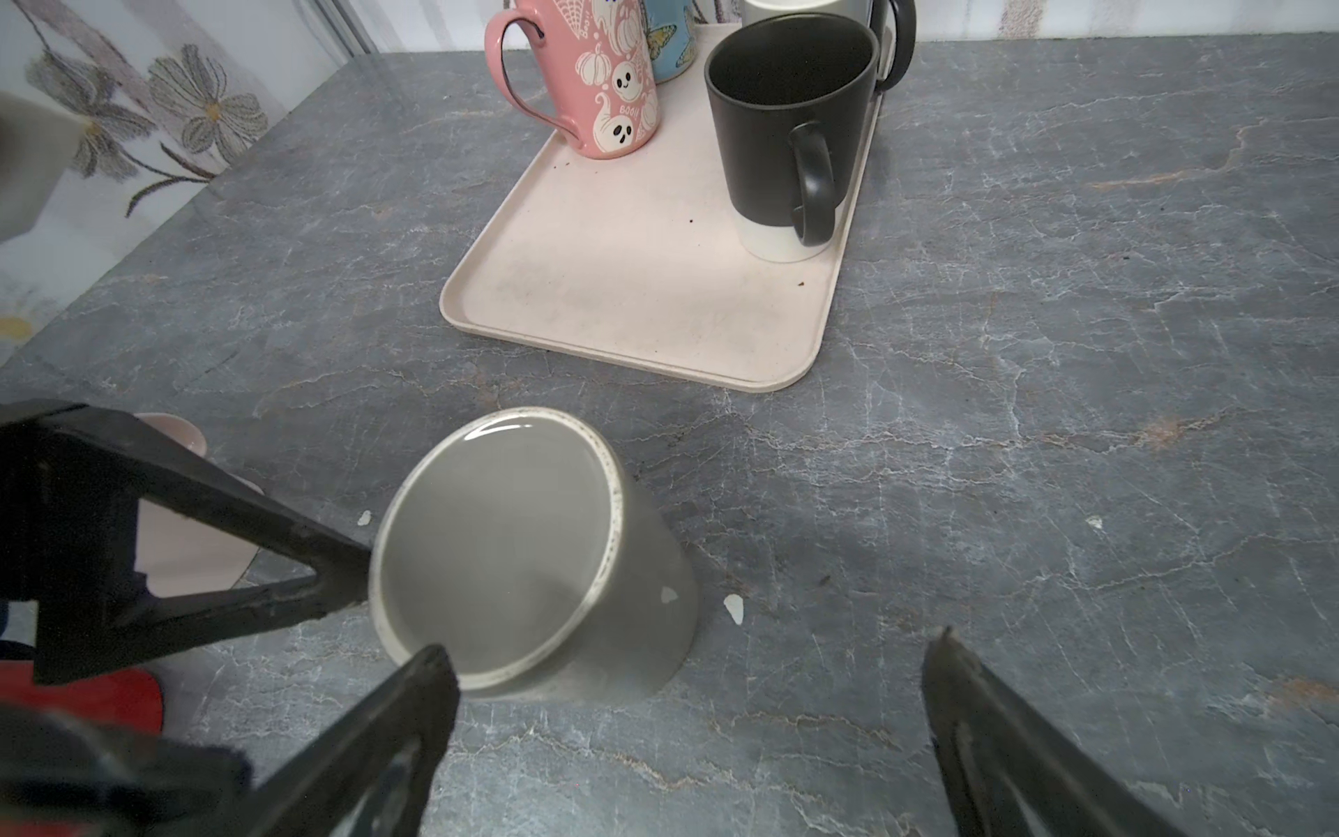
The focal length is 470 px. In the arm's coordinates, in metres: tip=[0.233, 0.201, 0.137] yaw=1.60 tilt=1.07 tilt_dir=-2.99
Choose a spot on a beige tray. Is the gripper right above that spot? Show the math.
Beige tray: pixel (607, 268)
Spot straight below the gripper: (747, 706)
Error right in the picture: about -0.079 m
Error up in the picture: about 0.254 m
Picture right, in the arm's axes = (cos(yaw), sin(yaw)) = (cos(1.60), sin(1.60)) = (-0.029, 1.000)
Picture up, in the arm's axes = (-sin(yaw), cos(yaw)) = (-1.000, -0.029)
Move = error right * picture right + error up * picture up = -0.079 * (-0.029, 1.000) + 0.254 * (-1.000, -0.029) = (-0.252, -0.086) m
Goal = tip + move = (0.233, 0.201) + (-0.252, -0.086) = (-0.019, 0.115) m
Length of the move = sqrt((-0.252)^2 + (-0.086)^2) = 0.266 m
Lined up (within 0.02 m)? 0.266 >= 0.02, so no
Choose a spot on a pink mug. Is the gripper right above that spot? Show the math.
Pink mug: pixel (588, 36)
Spot straight below the gripper: (747, 706)
Error right in the picture: about -0.071 m
Error up in the picture: about 0.371 m
Picture right, in the arm's axes = (cos(yaw), sin(yaw)) = (cos(1.60), sin(1.60)) = (-0.029, 1.000)
Picture up, in the arm's axes = (-sin(yaw), cos(yaw)) = (-1.000, -0.029)
Move = error right * picture right + error up * picture up = -0.071 * (-0.029, 1.000) + 0.371 * (-1.000, -0.029) = (-0.369, -0.082) m
Goal = tip + move = (0.233, 0.201) + (-0.369, -0.082) = (-0.136, 0.119) m
Length of the move = sqrt((-0.369)^2 + (-0.082)^2) = 0.378 m
Lined up (within 0.02 m)? 0.378 >= 0.02, so no
